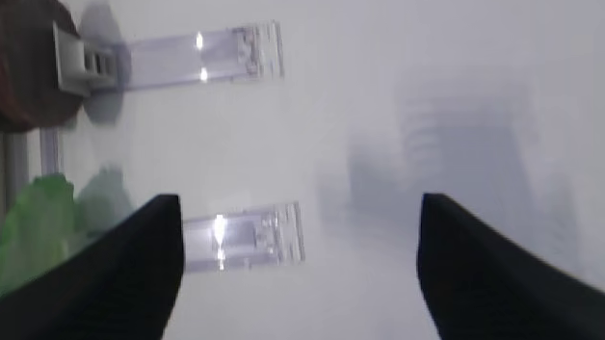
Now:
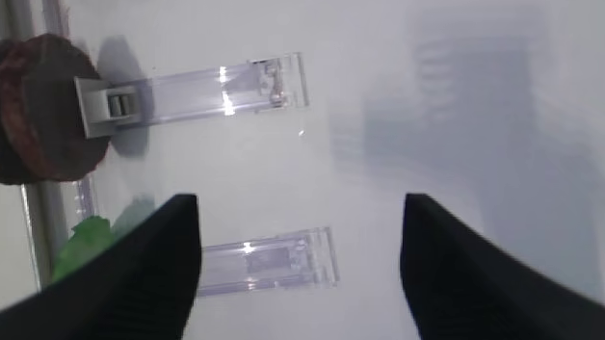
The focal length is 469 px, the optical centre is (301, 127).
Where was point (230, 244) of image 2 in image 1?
[195, 218]
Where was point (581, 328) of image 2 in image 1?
on the gripper
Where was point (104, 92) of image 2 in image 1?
[81, 44]
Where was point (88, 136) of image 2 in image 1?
[61, 88]
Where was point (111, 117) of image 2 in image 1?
[86, 70]
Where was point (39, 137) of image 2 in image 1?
[9, 69]
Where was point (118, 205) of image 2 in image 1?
[85, 174]
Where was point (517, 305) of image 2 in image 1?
on the gripper
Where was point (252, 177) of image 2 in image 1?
[224, 149]
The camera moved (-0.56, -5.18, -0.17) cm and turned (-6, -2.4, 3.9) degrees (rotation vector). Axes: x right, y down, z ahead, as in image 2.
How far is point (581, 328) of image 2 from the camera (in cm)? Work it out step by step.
Match in image 1: it moves with the camera, so can't triangulate
Estimated depth ≈ 6.2 cm
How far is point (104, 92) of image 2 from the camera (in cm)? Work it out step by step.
Match in image 1: (81, 44)
Lens distortion: small
With the camera's turn undone = (81, 44) rotated by (6, 2.4, -3.9) degrees = (93, 9)
Parallax in y = 9 − 92 = -83 px
Pixels from centre = 9 − 127 = -118 px
Depth = (focal length × move down − pixels from centre × move ahead) / parallax = (469 × (-5.18) − (-118) × (-0.17)) / (-83) = (-2429.42 − 20.06) / (-83) = -2449.48 / (-83) = 29.5 cm
